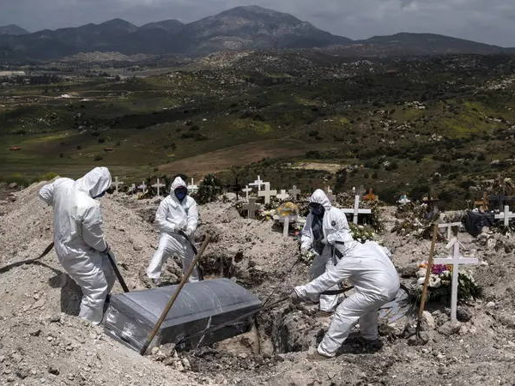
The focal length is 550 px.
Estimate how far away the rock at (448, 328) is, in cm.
805.5
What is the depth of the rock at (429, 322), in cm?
821.9
